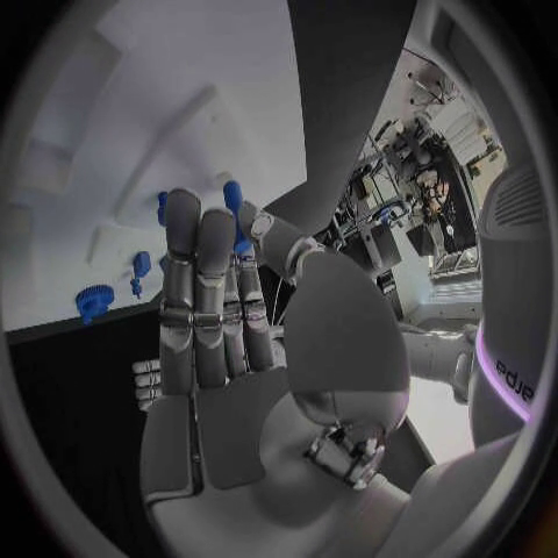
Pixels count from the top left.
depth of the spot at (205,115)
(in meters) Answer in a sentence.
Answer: Seen from the camera, the spot at (205,115) lies at a depth of 0.068m.
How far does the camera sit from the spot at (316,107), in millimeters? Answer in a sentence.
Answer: Seen from the camera, the spot at (316,107) lies at a depth of 100mm.
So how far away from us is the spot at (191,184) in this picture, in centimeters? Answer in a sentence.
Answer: The distance from the camera to the spot at (191,184) is 10.8cm.
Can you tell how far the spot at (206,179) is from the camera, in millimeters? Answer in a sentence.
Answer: The camera sees the spot at (206,179) at a depth of 114mm.
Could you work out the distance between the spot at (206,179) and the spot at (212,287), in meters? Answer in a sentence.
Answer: The estimated distance from the spot at (212,287) to the spot at (206,179) is 0.082m.
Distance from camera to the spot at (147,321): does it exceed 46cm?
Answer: yes
